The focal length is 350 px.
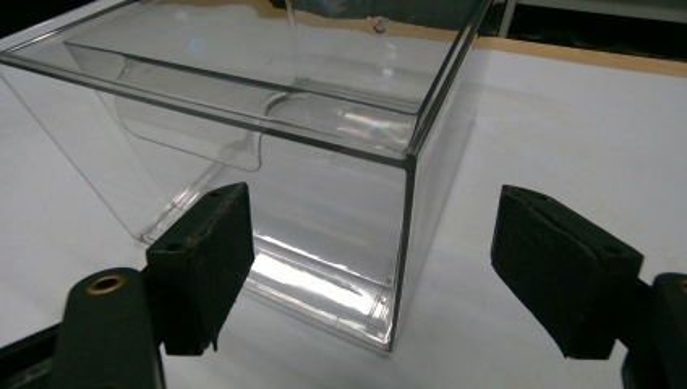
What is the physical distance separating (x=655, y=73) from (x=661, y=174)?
0.15 meters

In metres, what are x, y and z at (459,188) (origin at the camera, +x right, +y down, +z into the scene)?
(0.072, -0.003, 0.218)

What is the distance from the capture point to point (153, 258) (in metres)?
0.06

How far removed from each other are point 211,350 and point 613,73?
1.209 ft

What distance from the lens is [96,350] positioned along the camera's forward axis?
0.158ft

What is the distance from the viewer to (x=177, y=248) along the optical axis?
0.07m

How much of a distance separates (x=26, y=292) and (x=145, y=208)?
0.07 meters

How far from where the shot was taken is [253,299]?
0.17 meters

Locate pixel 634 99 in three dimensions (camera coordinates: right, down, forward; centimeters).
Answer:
(22.8, -7.4, 27.4)

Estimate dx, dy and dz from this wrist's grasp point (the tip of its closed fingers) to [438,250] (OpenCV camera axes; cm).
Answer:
(4.2, 2.4, 7.6)

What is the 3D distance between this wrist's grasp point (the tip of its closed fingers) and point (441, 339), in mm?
82

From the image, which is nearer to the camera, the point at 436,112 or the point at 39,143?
the point at 436,112

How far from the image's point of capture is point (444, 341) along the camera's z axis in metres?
0.16

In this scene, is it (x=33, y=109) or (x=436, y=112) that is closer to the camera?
(x=436, y=112)

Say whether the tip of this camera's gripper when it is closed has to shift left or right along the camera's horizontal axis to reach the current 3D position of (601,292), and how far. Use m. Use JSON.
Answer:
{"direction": "right", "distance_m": 0.041}

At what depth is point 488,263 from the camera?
0.597ft

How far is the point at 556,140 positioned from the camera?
0.24 m

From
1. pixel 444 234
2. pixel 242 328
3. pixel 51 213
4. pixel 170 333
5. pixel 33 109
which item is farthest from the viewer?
pixel 51 213

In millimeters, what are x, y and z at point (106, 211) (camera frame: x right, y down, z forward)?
(-149, 11, 221)

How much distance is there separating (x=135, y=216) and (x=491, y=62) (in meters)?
0.31

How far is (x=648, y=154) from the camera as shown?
0.23 meters

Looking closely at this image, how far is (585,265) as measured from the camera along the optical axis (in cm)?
6.8

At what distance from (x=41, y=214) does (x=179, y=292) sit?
227 mm

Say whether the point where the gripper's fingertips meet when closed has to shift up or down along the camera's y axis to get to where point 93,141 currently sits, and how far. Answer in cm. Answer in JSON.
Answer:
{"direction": "up", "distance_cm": 3.0}

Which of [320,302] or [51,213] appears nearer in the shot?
[320,302]

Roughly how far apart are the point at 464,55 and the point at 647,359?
0.09 m

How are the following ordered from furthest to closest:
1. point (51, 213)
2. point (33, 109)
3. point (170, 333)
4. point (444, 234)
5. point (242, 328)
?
point (51, 213) > point (444, 234) > point (242, 328) > point (33, 109) > point (170, 333)
